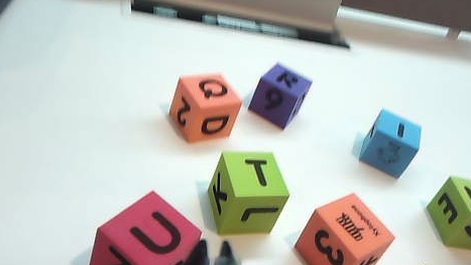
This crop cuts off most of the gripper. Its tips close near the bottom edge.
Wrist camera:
gripper to the blue block at (x=390, y=145): go left or go right?
right

gripper to the magenta cube at (x=143, y=245): go left or go right?
left

Tell me the along-axis distance from the gripper's tips to the magenta cube at (x=143, y=245). Use cm. Just the number.
14.3

If the gripper moves 46 cm in the direction it points, is it still short of the blue block at (x=390, y=145), or not? Yes or no?
no

